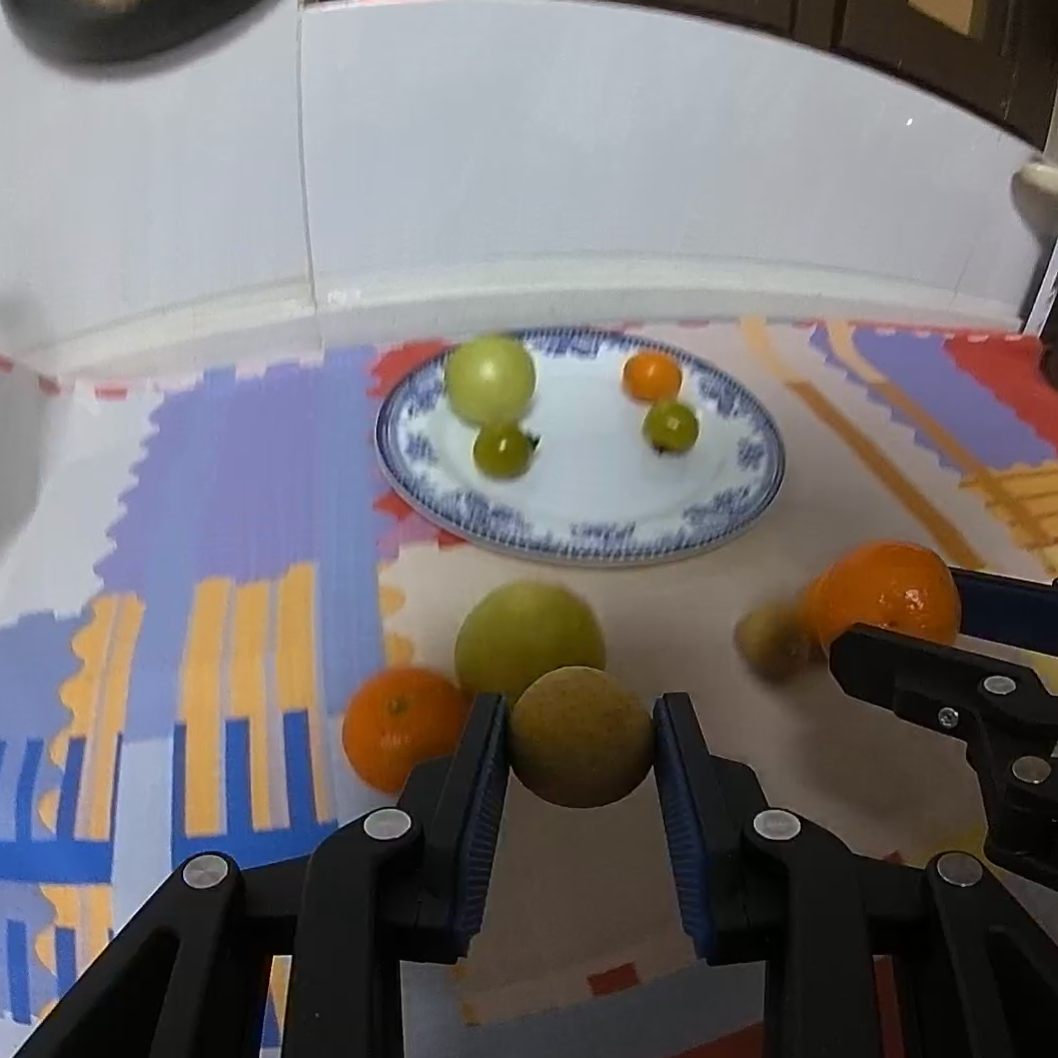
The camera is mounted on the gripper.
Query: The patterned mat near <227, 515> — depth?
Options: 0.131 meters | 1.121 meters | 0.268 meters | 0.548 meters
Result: 0.268 meters
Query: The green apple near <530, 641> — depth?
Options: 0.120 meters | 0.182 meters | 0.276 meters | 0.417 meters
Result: 0.182 meters
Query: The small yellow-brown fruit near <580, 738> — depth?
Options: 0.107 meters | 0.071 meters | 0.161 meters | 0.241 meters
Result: 0.107 meters
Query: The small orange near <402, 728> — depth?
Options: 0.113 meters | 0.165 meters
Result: 0.165 meters
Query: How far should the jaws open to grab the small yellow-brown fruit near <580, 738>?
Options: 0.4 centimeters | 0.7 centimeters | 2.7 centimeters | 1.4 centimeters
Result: 2.7 centimeters
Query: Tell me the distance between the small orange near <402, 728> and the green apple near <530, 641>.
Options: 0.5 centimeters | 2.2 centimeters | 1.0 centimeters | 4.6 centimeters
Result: 4.6 centimeters
